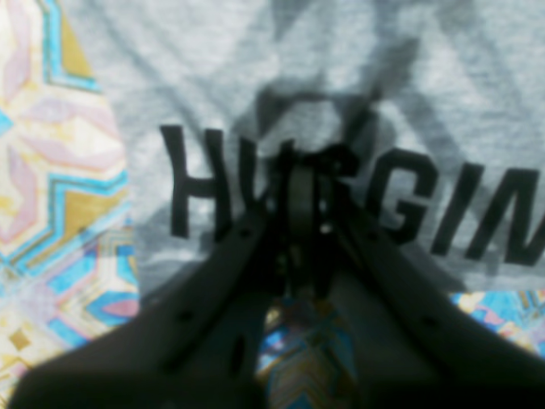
> What's the z-distance of the spot at pixel (28,84) from the camera? Answer in mm. Use a full sentence.
From the viewpoint of this photo, the spot at pixel (28,84) is 98 mm away.
> what depth is the spot at pixel (68,185) at
Answer in mm. Use a full sentence.
In camera coordinates, the spot at pixel (68,185) has a depth of 108 mm.
> How far do you reckon the spot at pixel (483,130) is from the spot at pixel (349,74)? Answer in mm. Use a full sentence.
The distance separating the spot at pixel (483,130) and the spot at pixel (349,74) is roughly 56 mm.
> depth of the spot at pixel (349,74)
Answer in mm. Use a full sentence.
From the lens, the spot at pixel (349,74) is about 102 mm away.
> The spot at pixel (65,289) is how far from the camera? Answer in mm. Use a full sentence.
The camera sees the spot at pixel (65,289) at a depth of 120 mm.
> Does the camera see the spot at pixel (308,192) at a greater distance than the spot at pixel (525,182)?
No.
